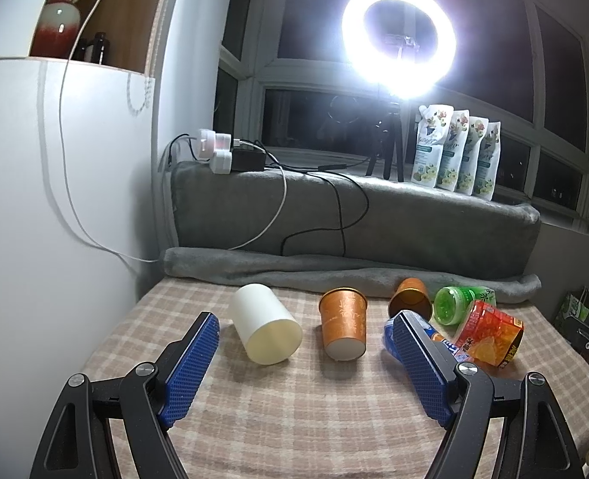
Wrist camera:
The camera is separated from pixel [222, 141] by 45.1cm.
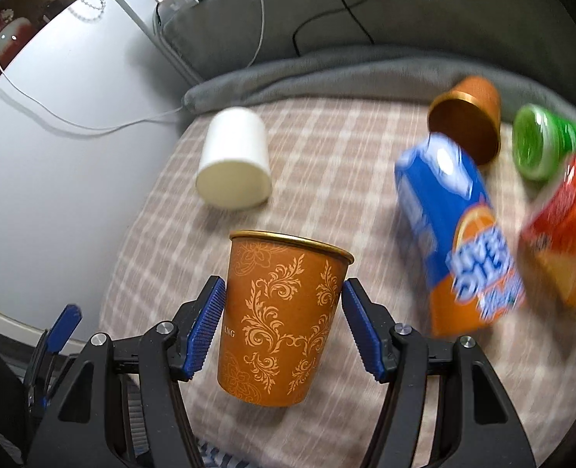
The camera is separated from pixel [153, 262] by 27.5cm.
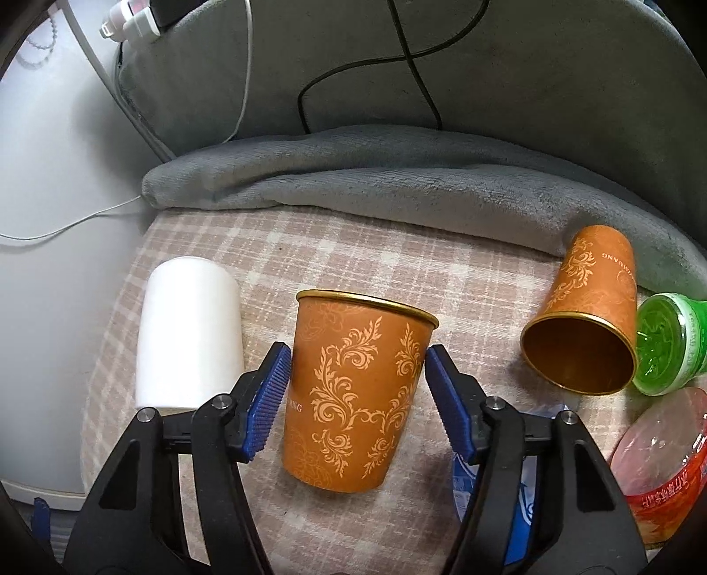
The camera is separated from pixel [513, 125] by 13.7cm.
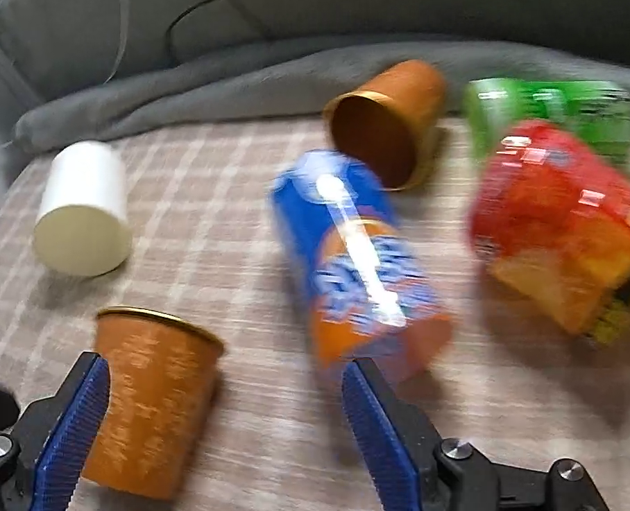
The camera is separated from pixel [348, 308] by 17.3cm.
